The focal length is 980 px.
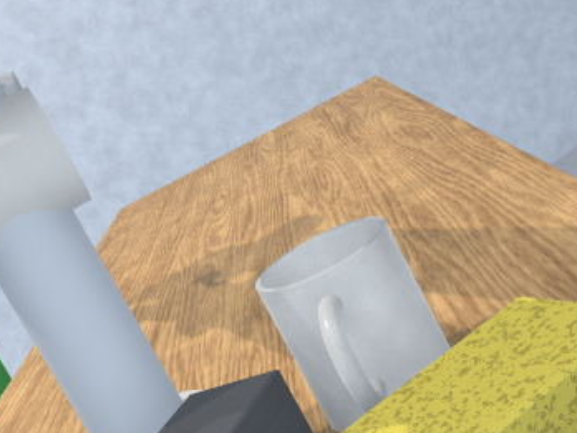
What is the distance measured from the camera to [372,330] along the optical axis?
0.447m

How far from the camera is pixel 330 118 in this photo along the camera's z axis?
1459 millimetres

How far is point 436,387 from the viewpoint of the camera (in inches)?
15.39

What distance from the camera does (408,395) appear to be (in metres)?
0.396

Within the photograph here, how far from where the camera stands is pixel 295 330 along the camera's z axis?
1.497 feet

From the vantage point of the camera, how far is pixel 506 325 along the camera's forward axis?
1.351ft

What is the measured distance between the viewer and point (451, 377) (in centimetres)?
39.3
